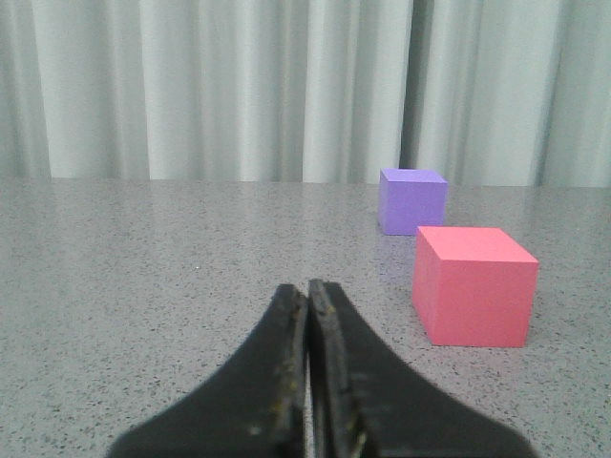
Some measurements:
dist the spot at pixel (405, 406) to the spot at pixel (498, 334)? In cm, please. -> 26.5 cm.
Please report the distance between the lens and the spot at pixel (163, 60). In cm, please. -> 65.2 cm.
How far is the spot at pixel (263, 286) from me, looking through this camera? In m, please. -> 0.371 m.
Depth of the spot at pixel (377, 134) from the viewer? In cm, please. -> 69.9 cm.
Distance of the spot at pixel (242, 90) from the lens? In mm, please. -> 666 mm.
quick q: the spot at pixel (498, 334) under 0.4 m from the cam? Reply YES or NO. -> YES.
